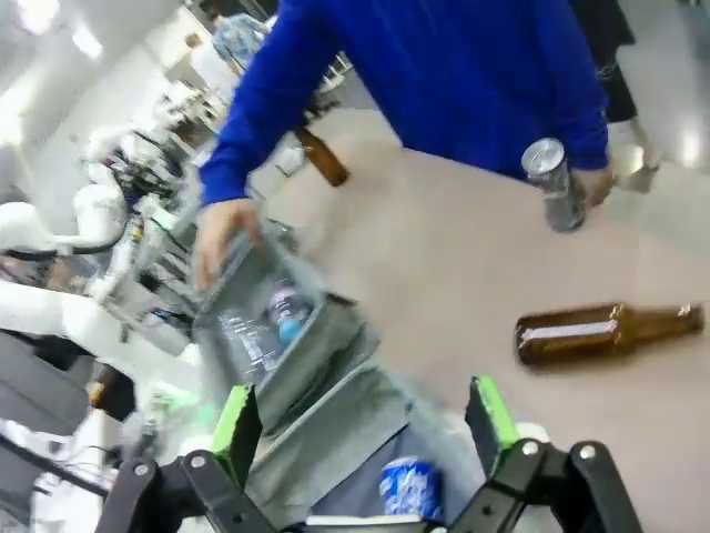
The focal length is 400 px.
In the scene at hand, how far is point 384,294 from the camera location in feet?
1.926

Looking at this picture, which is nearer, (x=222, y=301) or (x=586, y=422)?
(x=586, y=422)

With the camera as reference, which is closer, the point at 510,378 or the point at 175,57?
the point at 510,378

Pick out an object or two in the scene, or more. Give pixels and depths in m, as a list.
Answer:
- grey can (554, 183): 0.401 m
- blue can (411, 486): 0.327 m

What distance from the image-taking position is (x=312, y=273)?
61.2 cm

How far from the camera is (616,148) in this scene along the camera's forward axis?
158.9 centimetres

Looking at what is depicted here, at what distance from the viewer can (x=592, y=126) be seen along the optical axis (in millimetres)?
530

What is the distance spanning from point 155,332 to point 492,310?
248.7cm

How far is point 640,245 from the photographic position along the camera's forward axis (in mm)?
375

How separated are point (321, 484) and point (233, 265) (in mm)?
418

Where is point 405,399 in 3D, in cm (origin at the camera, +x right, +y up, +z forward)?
(5.6, -13.4, 42.6)

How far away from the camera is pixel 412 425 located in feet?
1.356

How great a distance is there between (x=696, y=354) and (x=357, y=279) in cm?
49.6

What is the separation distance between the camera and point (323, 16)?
634mm

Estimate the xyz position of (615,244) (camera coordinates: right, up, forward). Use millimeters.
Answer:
(305, 39, 399)

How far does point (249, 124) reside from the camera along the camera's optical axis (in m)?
0.657

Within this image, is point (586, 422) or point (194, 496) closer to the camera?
point (194, 496)

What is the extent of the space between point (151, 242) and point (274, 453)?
6.897 ft
